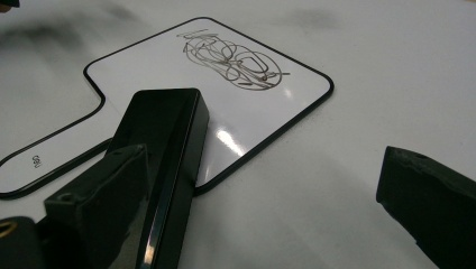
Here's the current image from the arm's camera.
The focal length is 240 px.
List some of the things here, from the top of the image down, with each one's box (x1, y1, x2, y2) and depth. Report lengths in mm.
- small whiteboard: [85, 18, 333, 191]; 206 mm
- black whiteboard eraser: [107, 89, 209, 268]; 145 mm

